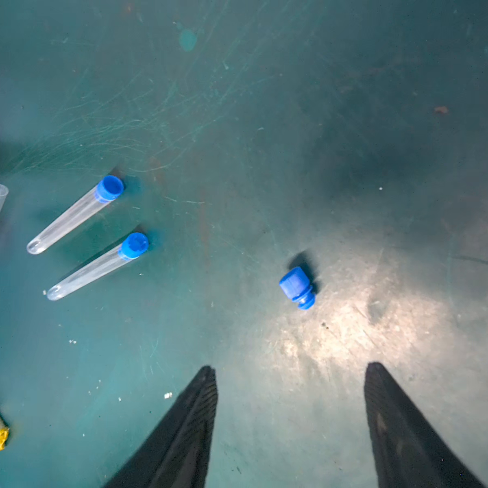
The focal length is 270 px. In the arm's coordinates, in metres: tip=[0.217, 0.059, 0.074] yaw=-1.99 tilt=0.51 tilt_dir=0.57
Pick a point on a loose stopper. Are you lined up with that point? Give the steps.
Loose stopper: at (297, 288)
Going straight down, the gripper lands at: (336, 301)
Gap right in the image: about -0.019 m
Gap up in the image: about 0.009 m
Image right, in the arm's axes = (cos(yaw), sin(yaw)) = (cos(-1.99), sin(-1.99)) = (-0.407, -0.913)
Image up, in the arm's axes = (-sin(yaw), cos(yaw)) = (0.913, -0.407)
Move = gap right * image right + gap up * image up = -0.019 * (-0.407, -0.913) + 0.009 * (0.913, -0.407) = (0.016, 0.014) m
Goal = tip + move = (0.217, 0.059) + (0.016, 0.014) = (0.233, 0.073) m
Distance to move = sqrt(0.016^2 + 0.014^2) = 0.021 m
Lined up (within 0.02 m)? 0.021 >= 0.02, so no
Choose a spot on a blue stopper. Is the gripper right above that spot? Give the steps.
Blue stopper: at (110, 188)
Going straight down, the gripper lands at: (336, 301)
Gap right in the image: about -0.174 m
Gap up in the image: about 0.055 m
Image right, in the arm's axes = (cos(yaw), sin(yaw)) = (cos(-1.99), sin(-1.99)) = (-0.407, -0.913)
Image up, in the arm's axes = (-sin(yaw), cos(yaw)) = (0.913, -0.407)
Move = gap right * image right + gap up * image up = -0.174 * (-0.407, -0.913) + 0.055 * (0.913, -0.407) = (0.121, 0.136) m
Goal = tip + move = (0.217, 0.059) + (0.121, 0.136) = (0.338, 0.195) m
Distance to move = sqrt(0.121^2 + 0.136^2) = 0.182 m
Lined up (within 0.02 m)? 0.182 >= 0.02, so no
